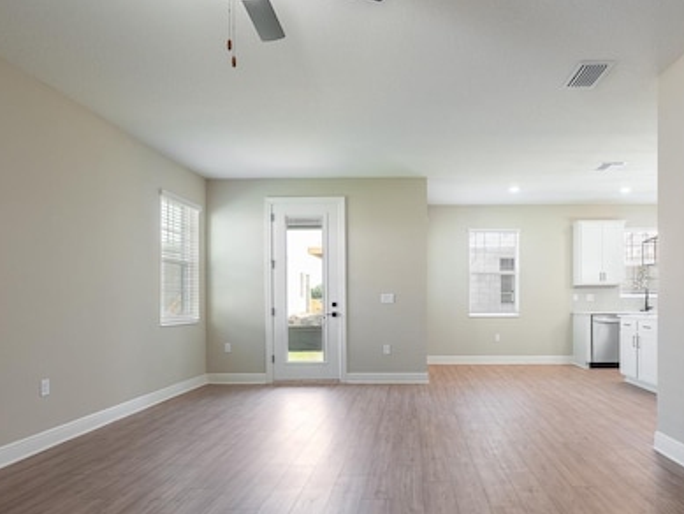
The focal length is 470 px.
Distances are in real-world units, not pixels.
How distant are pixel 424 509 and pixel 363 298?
13.0 ft

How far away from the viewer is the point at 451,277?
26.2ft

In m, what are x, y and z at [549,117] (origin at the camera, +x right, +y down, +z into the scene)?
(1.80, -1.19, 3.95)

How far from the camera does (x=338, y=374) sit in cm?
613

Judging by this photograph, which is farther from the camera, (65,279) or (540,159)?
(540,159)

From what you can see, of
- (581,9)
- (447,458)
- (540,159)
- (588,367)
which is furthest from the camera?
(588,367)

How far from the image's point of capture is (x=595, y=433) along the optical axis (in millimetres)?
3454

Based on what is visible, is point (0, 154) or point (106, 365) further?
point (106, 365)

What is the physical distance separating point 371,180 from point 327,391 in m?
2.77

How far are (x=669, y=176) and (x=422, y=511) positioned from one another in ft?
8.87

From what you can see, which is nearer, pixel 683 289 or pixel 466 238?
pixel 683 289

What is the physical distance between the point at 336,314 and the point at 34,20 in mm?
4120

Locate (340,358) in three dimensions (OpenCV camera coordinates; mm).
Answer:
(11, 1353, 6120)

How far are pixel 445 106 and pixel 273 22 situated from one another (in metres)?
1.88

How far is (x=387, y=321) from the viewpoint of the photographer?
6114 mm

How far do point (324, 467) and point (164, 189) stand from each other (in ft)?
12.2

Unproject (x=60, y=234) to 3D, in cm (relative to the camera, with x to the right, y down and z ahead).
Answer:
(-209, -14, 389)

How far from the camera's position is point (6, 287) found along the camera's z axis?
3.38 m

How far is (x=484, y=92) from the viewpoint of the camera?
355cm

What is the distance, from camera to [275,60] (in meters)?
3.28

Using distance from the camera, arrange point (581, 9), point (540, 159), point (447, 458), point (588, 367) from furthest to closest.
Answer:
point (588, 367)
point (540, 159)
point (447, 458)
point (581, 9)

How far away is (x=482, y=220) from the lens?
7975 millimetres

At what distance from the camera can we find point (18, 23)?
10.1 feet
